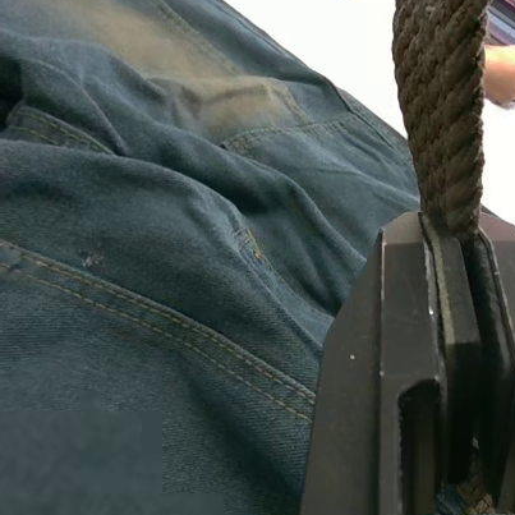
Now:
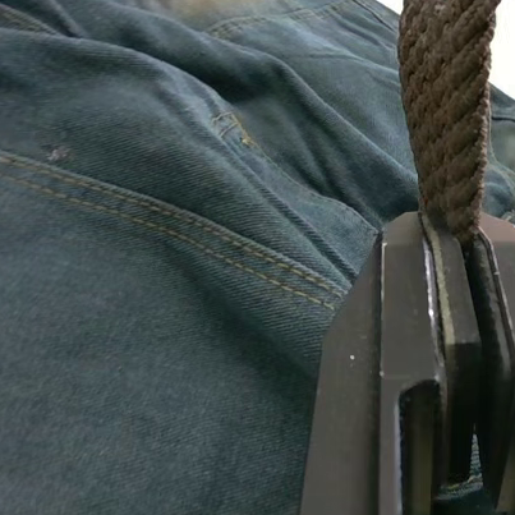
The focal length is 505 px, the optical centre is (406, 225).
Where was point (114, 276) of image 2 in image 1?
[129, 384]
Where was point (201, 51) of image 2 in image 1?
[226, 169]
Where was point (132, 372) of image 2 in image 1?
[136, 482]
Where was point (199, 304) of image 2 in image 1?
[204, 416]
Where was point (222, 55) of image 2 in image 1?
[245, 174]
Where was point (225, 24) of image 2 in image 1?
[245, 135]
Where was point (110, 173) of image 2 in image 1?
[137, 283]
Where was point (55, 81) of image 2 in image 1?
[99, 194]
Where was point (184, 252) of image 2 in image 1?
[195, 363]
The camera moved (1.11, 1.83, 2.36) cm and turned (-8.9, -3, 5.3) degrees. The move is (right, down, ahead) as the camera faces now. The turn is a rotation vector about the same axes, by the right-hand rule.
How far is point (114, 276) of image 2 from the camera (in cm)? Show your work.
Same point in image 1: (129, 384)
Lens distortion: small
Corrected for the turn = (129, 384) rotated by (8.9, 3, -5.3) degrees = (183, 320)
Parallax in x = 183 - 114 = 69 px
Pixels from centre = 183 - 406 = -223 px
Depth = (focal length × move right - pixels from centre × move ahead) / parallax = (505 × 1.11 - (-223) × 2.36) / 69 = (560.55 - (-526.28)) / 69 = 1086.83 / 69 = 15.8 cm
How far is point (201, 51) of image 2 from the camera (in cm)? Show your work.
Same point in image 1: (226, 169)
Lens distortion: small
Corrected for the turn = (226, 169) rotated by (8.9, 3, -5.3) degrees = (243, 105)
Parallax in y = 105 - 51 = 54 px
Pixels from centre = 105 - 225 = -120 px
Depth = (focal length × move down - pixels from centre × move ahead) / parallax = (505 × 1.83 - (-120) × 2.36) / 54 = (924.15 - (-283.2)) / 54 = 1207.35 / 54 = 22.4 cm
